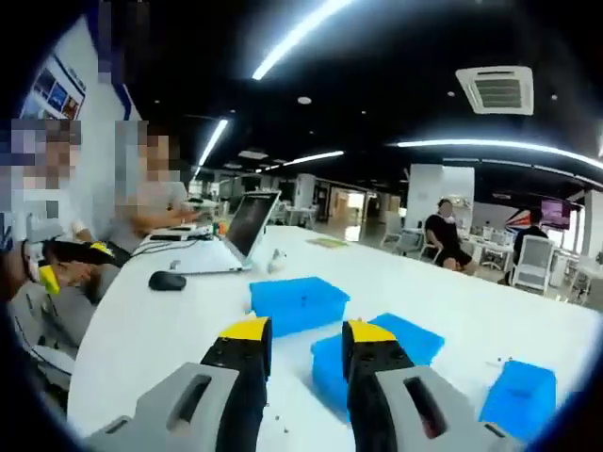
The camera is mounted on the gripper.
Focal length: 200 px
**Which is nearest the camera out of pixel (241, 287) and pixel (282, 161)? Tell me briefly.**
The closer one is pixel (241, 287).

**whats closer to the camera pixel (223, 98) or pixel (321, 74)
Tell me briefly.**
Closer: pixel (321, 74)

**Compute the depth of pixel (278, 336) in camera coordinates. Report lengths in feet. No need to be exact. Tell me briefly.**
Depth: 1 ft.

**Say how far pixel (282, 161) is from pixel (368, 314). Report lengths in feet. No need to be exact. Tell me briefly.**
It comes to 16 ft.

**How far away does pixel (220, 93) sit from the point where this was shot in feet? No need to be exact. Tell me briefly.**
The depth is 8 ft.

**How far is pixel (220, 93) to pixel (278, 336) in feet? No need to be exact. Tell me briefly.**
Approximately 11 ft.

